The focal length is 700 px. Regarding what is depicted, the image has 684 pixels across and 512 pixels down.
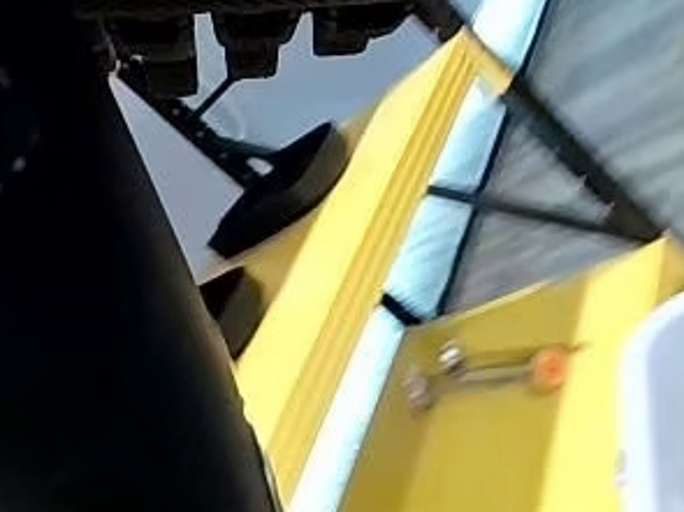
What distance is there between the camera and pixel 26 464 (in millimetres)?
59

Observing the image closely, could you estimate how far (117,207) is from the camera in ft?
0.186

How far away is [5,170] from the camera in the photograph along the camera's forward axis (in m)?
0.048

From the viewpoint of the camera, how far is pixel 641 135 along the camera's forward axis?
170.5 cm

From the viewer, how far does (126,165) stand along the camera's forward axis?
5.9cm

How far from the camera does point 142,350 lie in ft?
0.196

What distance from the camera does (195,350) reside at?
6.7 cm

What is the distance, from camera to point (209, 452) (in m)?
0.069
